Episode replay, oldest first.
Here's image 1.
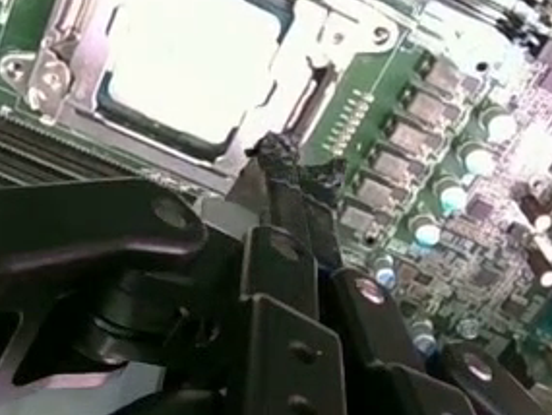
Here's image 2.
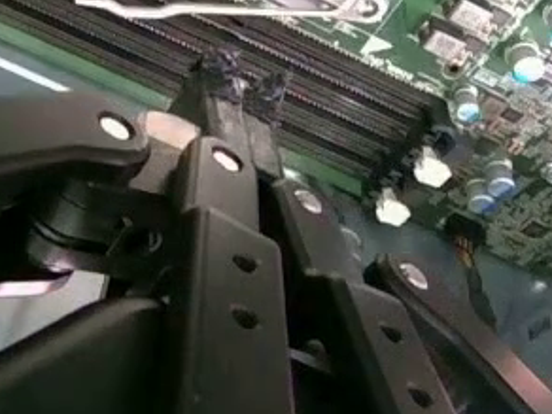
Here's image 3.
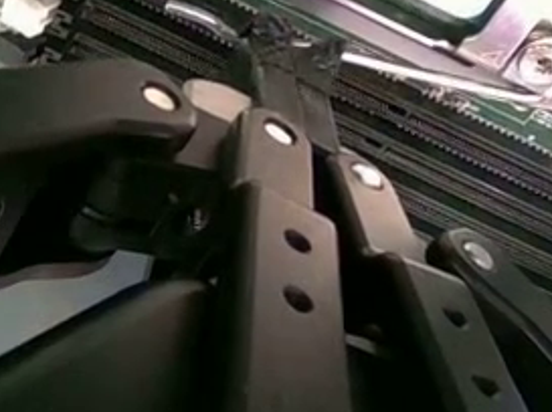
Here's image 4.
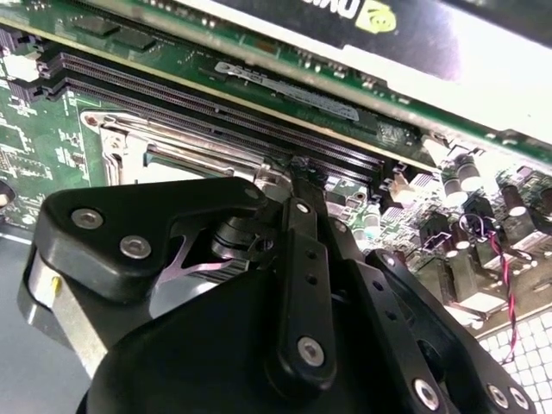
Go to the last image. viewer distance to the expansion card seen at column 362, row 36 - 4 cm
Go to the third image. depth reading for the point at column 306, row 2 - 16 cm
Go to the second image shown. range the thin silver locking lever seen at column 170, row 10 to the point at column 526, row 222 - 14 cm
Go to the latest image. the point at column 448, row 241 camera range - 16 cm
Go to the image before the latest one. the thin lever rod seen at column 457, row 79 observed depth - 16 cm
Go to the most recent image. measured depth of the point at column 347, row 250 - 11 cm
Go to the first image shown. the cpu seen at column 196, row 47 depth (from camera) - 22 cm
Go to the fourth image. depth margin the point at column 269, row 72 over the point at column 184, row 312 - 5 cm
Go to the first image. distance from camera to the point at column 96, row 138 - 24 cm
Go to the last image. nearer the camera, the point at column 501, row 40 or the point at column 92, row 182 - the point at column 501, row 40
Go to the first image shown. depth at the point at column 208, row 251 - 12 cm
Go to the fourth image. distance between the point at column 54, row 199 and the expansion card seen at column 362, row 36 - 7 cm
